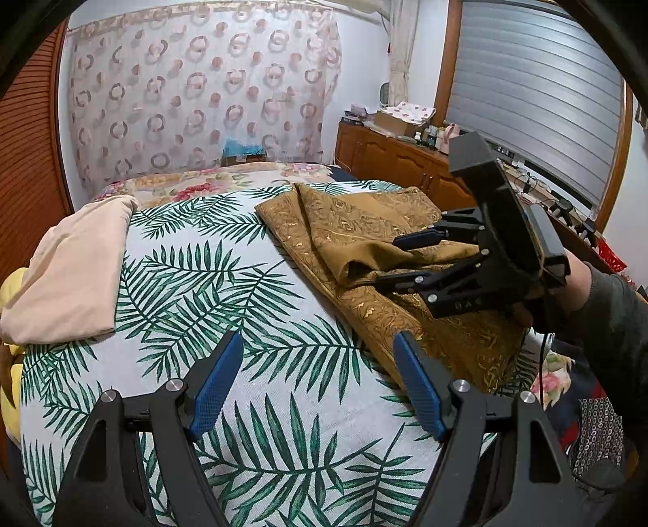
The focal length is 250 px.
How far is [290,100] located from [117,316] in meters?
2.088

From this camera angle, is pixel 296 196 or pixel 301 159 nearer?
pixel 296 196

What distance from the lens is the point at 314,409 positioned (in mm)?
159

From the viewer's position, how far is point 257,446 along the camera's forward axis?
13.1 centimetres

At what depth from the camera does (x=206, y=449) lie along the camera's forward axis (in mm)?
121

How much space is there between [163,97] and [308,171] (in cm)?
129.4

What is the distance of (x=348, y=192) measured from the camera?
1.470 feet

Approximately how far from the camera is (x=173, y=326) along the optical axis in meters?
0.189

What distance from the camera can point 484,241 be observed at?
18.4 cm

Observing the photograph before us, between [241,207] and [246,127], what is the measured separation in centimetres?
178.2

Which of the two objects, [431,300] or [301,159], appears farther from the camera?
[301,159]

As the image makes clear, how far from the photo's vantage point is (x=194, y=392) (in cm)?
6.9

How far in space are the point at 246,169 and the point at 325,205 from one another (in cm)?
112.9

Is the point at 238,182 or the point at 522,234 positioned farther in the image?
the point at 238,182

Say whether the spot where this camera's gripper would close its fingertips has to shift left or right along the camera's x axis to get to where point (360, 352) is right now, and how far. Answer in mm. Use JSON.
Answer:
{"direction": "right", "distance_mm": 36}

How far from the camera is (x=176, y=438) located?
4.9 centimetres

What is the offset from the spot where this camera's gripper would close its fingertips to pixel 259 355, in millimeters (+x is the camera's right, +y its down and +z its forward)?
(-46, 30, 56)

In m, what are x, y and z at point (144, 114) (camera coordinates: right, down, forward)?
(-1.283, -1.175, 1.232)

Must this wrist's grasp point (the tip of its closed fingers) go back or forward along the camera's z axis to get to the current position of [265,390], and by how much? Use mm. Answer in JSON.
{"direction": "forward", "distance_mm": 34}

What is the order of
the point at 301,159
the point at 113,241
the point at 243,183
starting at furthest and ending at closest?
1. the point at 301,159
2. the point at 243,183
3. the point at 113,241

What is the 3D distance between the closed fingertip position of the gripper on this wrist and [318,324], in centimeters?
8.9

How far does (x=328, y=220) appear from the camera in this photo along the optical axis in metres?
0.298

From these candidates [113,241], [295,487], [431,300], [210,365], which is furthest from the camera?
[113,241]

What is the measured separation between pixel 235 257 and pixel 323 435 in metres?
0.204

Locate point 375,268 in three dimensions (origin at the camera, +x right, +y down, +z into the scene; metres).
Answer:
(0.055, -0.004, 0.234)

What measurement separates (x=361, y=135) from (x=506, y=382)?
2.056 m

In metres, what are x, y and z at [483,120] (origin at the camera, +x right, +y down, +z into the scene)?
(1.184, -1.095, 1.250)
